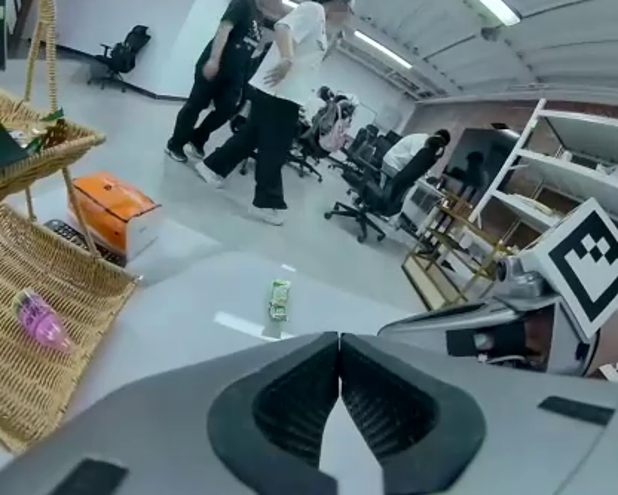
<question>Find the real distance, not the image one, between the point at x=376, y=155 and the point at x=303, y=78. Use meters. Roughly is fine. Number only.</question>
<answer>2.38</answer>
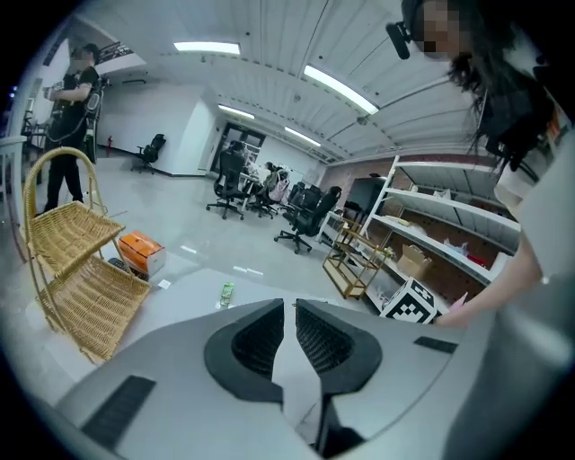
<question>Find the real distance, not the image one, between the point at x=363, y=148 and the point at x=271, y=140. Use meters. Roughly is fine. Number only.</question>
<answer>3.04</answer>
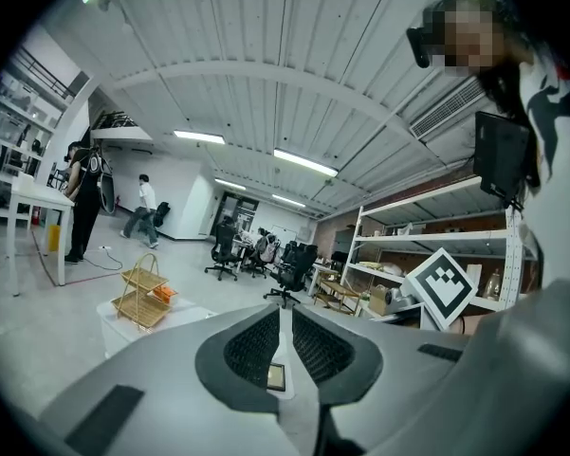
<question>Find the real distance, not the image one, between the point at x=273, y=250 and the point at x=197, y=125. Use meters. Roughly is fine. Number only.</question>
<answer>3.40</answer>
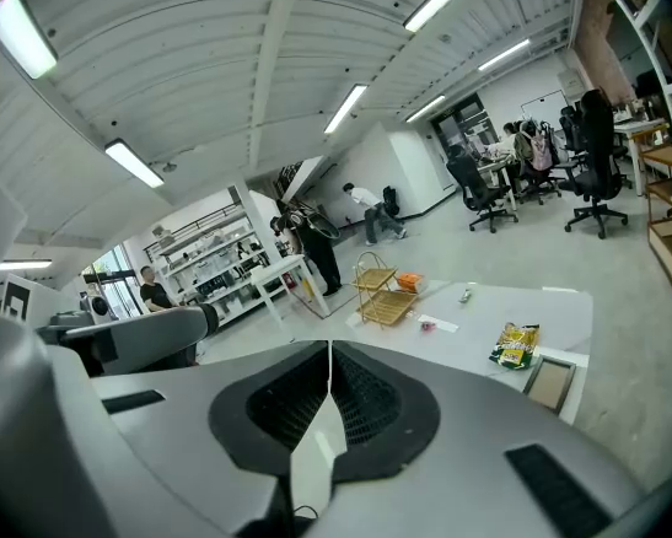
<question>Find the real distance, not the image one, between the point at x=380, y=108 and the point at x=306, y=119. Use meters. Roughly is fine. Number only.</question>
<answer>1.90</answer>
